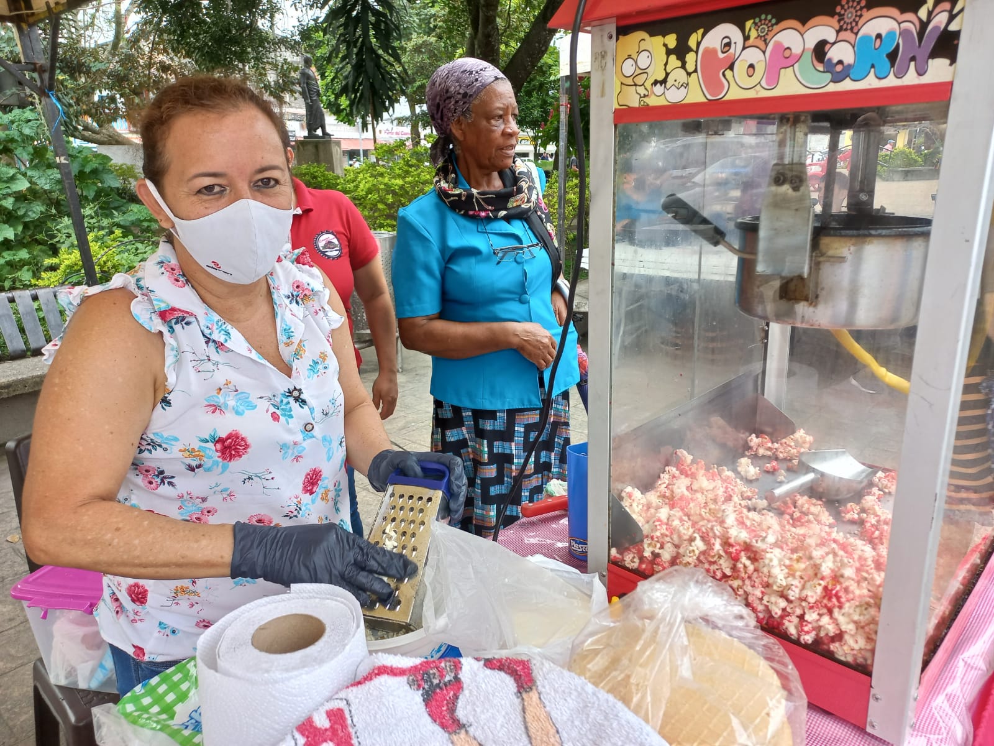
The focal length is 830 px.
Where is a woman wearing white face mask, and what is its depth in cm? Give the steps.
Location: (207, 400)
Edges: (192, 654), (227, 82)
Size in the image = sqrt((227 - 192)**2 + (654 - 82)**2) = 573 px
Actual size ~ 72.6 cm
Distance from the camera = focal length * actual size / size in the image = 830 * 72.6 / 573 = 105.2 cm
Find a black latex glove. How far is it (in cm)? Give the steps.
Location: (317, 559)
Edges: (236, 545), (412, 573)
Size in the image = sqrt((412 - 236)**2 + (573 - 545)**2) = 178 px
Actual size ~ 20.5 cm
Distance from the camera = focal length * actual size / size in the image = 830 * 20.5 / 178 = 95.6 cm
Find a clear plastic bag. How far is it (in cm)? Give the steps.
Location: (504, 599)
Edges: (425, 579), (589, 619)
Size in the image = sqrt((589 - 425)**2 + (619 - 579)**2) = 169 px
Actual size ~ 20.9 cm
Distance from the camera = focal length * actual size / size in the image = 830 * 20.9 / 169 = 102.6 cm
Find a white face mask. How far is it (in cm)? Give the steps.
Location: (233, 238)
Edges: (170, 229), (286, 246)
Size in the image = sqrt((286 - 170)**2 + (246 - 229)**2) = 117 px
Actual size ~ 15.1 cm
Distance from the camera = focal length * actual size / size in the image = 830 * 15.1 / 117 = 107.1 cm
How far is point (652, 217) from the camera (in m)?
1.030
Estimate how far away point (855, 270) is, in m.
0.897
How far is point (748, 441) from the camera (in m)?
1.218
